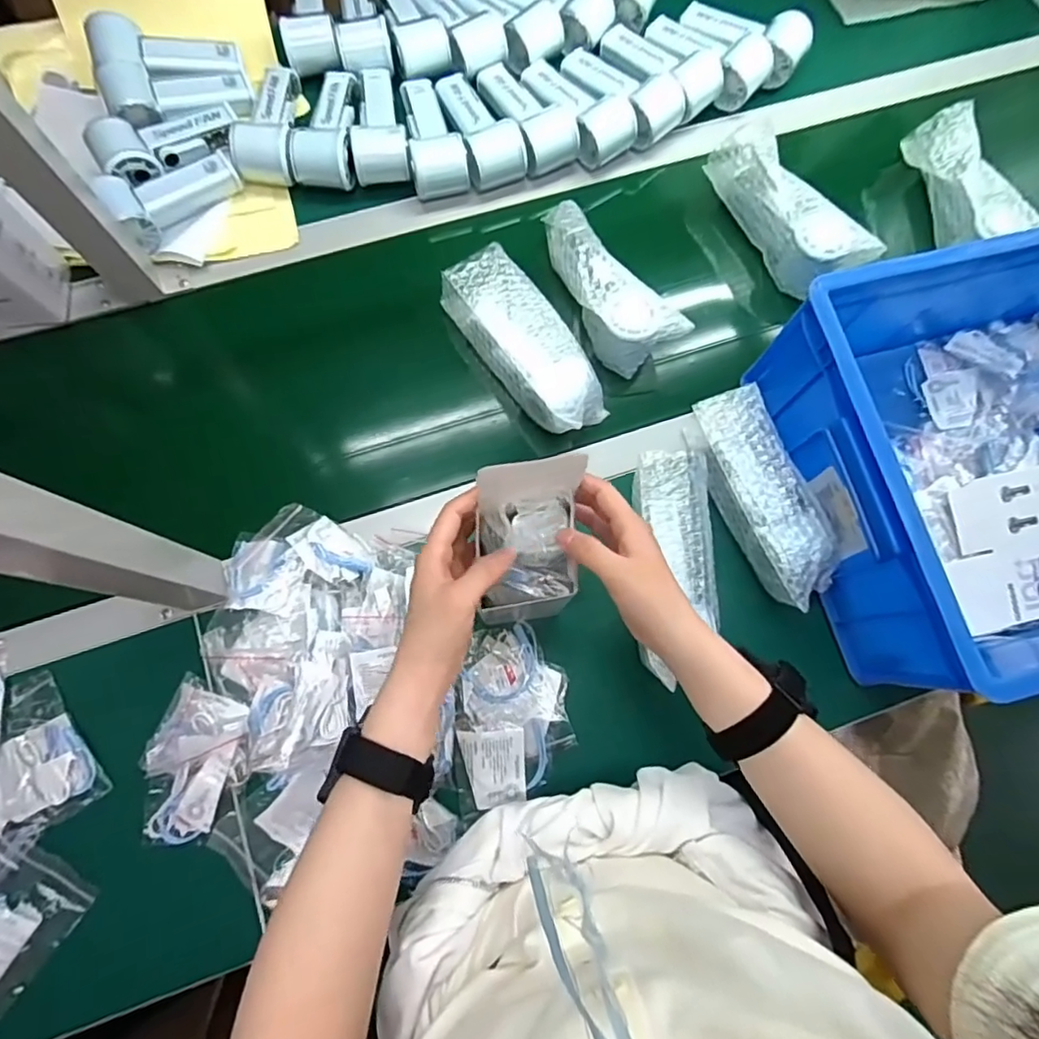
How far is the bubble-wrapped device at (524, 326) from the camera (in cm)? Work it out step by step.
Opposite edges: (464, 260), (591, 426)
Physical span ≈ 21.4 cm
Apparent span = √((591 − 464)² + (426 − 260)²) = 209 px
Focal length ≈ 590 px
Distance = focal length × physical span ÷ apparent span = 590 × 21.4 ÷ 209 = 60.4 cm
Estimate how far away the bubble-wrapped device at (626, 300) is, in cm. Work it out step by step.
Opposite edges: (546, 212), (671, 340)
Physical span ≈ 18.9 cm
Apparent span = √((671 − 546)² + (340 − 212)²) = 179 px
Distance = focal length × physical span ÷ apparent span = 590 × 18.9 ÷ 179 = 62.3 cm
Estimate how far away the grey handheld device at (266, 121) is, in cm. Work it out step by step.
Opposite edges: (278, 65), (269, 186)
Physical span ≈ 13.6 cm
Apparent span = √((278 − 269)² + (186 − 65)²) = 121 px
Distance = focal length × physical span ÷ apparent span = 590 × 13.6 ÷ 121 = 66.3 cm
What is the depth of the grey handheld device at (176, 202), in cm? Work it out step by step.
Opposite edges: (120, 222), (221, 150)
Physical span ≈ 13.2 cm
Apparent span = √((221 − 120)² + (222 − 150)²) = 124 px
Distance = focal length × physical span ÷ apparent span = 590 × 13.2 ÷ 124 = 62.8 cm
